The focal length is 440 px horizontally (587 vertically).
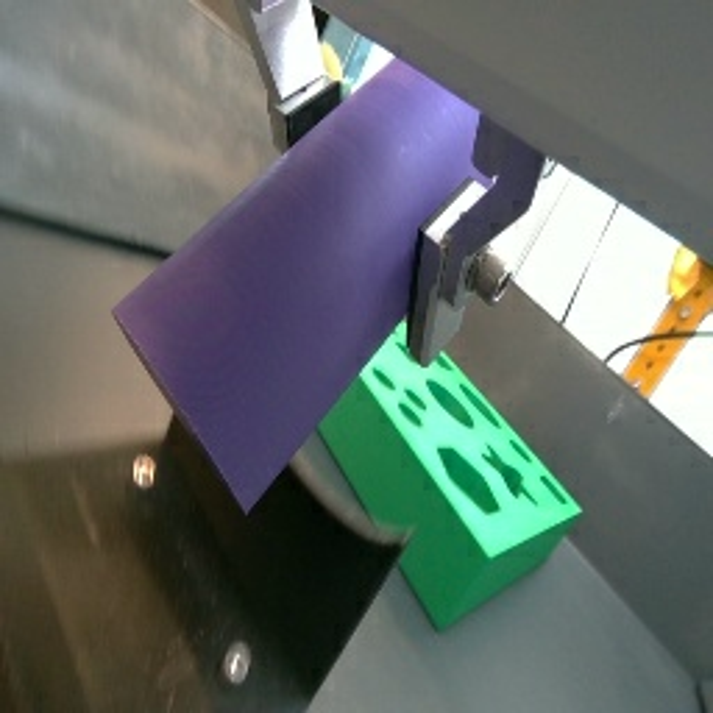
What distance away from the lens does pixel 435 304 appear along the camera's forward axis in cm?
12.0

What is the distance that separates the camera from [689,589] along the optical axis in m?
0.442

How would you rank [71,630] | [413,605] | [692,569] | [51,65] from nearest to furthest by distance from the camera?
[71,630] < [413,605] < [51,65] < [692,569]

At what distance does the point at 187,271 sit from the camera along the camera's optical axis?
10.1 cm

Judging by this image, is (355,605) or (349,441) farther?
(349,441)

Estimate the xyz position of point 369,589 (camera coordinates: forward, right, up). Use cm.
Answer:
(15.8, 0.7, -6.4)

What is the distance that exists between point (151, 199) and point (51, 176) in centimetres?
7.7

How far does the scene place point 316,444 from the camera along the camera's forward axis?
1.046 feet

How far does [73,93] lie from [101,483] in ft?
0.832

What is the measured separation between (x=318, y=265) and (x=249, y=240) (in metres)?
0.017

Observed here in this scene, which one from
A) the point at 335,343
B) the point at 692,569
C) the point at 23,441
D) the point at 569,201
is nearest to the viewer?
the point at 335,343

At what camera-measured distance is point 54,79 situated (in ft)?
1.017

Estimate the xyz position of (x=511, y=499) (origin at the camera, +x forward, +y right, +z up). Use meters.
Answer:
(0.319, 0.120, -0.079)

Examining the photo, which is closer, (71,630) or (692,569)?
(71,630)

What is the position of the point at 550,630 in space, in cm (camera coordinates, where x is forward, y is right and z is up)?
(33.5, 15.7, -16.0)

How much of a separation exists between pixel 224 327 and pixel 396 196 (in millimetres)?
51

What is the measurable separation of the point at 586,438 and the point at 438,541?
329mm

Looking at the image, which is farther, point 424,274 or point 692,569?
point 692,569

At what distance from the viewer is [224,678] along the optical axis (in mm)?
156

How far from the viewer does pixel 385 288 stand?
116mm

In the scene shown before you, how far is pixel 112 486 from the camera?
18.4 cm

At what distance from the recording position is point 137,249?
0.358 m

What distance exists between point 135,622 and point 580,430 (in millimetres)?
497
